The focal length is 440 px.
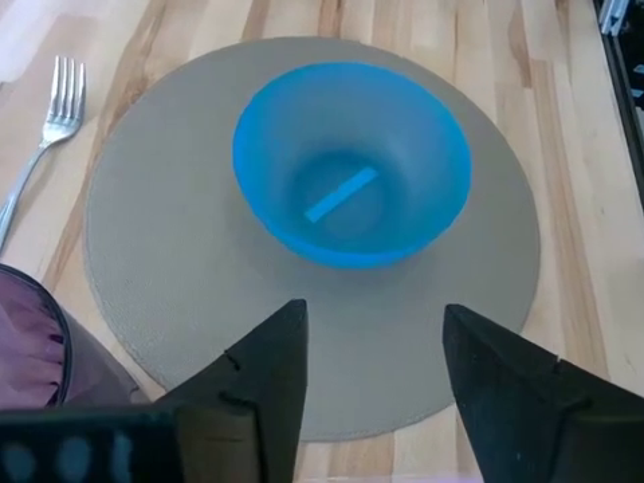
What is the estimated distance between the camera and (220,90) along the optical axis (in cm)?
40.8

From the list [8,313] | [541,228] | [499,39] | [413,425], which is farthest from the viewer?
[499,39]

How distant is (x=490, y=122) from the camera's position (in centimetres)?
42.1

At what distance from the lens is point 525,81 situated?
45.6 cm

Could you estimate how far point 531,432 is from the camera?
0.066 m

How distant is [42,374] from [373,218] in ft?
0.813

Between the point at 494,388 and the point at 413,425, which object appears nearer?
the point at 494,388

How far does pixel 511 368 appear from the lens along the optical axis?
71 millimetres

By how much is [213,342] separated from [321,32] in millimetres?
334

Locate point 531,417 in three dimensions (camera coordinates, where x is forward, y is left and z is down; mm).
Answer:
(65, -33, 27)

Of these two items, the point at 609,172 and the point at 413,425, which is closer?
the point at 413,425

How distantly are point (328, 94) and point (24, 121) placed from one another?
0.257 meters

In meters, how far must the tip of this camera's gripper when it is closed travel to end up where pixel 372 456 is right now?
0.217

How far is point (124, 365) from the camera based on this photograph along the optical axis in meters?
0.297

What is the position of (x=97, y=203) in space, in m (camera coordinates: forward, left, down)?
(0.348, 0.176, -0.030)

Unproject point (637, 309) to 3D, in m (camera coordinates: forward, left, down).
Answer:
(0.351, -0.266, 0.057)

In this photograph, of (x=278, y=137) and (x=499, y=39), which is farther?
(x=499, y=39)

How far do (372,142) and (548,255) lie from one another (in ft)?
0.593

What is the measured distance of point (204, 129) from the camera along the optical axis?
1.273 feet

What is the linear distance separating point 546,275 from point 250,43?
35.5cm

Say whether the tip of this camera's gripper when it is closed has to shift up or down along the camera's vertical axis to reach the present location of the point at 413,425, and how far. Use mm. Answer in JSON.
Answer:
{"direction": "down", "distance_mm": 108}

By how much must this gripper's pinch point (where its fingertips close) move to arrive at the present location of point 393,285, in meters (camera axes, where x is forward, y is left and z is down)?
(0.231, -0.041, 0.014)

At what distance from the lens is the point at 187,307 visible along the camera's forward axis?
319 millimetres

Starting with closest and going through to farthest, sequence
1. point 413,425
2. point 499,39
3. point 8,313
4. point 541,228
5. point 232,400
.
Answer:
1. point 232,400
2. point 8,313
3. point 413,425
4. point 541,228
5. point 499,39

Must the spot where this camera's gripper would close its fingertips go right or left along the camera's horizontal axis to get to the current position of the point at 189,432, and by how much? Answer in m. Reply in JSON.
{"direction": "left", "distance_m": 0.027}

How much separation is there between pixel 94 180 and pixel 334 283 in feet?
0.688

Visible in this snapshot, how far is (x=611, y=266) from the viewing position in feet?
1.202
